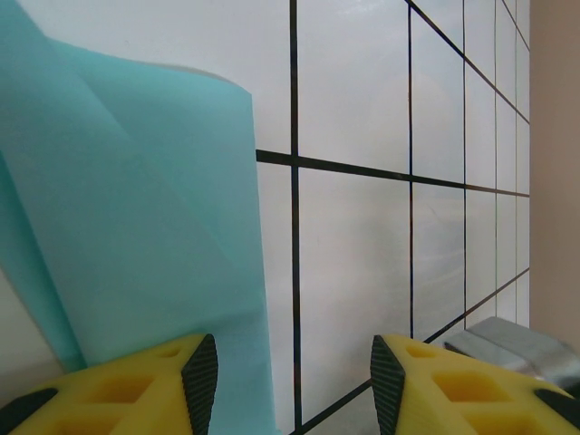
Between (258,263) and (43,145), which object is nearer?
(43,145)

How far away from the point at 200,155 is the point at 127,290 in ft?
0.13

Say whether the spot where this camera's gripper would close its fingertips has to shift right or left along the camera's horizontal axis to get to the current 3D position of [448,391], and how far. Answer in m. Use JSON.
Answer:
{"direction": "right", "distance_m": 0.031}

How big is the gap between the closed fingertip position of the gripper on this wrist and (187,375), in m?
0.03

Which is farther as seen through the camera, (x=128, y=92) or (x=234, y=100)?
(x=234, y=100)

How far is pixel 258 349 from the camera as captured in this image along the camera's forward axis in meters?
0.12

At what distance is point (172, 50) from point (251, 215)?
5.2 cm

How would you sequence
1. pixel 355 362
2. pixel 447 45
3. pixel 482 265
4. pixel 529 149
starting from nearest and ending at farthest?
pixel 355 362
pixel 447 45
pixel 482 265
pixel 529 149

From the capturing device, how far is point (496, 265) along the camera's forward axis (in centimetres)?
35.4

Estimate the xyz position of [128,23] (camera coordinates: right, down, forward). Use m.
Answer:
(-0.039, -0.047, 0.085)

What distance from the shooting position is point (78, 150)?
78 millimetres

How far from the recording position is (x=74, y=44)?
0.252ft

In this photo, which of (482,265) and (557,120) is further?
(557,120)

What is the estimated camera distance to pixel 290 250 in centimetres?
12.9

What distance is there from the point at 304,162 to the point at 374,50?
0.265ft

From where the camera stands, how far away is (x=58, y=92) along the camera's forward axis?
75 millimetres

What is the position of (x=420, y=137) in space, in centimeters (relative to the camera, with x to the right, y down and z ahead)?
(7.9, -4.9, 21.3)

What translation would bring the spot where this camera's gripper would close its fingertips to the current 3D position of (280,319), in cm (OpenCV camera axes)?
(-0.4, 0.1, 3.1)

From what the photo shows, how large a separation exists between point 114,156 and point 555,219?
61.1 cm

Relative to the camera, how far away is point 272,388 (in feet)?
0.40

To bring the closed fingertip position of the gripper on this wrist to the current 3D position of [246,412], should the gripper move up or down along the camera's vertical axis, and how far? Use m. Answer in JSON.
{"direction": "down", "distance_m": 0.027}

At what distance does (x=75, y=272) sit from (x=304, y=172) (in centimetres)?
8.3

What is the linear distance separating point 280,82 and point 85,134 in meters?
0.07

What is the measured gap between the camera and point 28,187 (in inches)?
2.79

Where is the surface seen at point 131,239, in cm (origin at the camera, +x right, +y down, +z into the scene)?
(-3.8, 0.5, 8.6)

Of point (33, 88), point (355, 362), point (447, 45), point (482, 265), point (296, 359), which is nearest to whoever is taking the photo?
point (33, 88)

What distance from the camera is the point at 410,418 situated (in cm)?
6.8
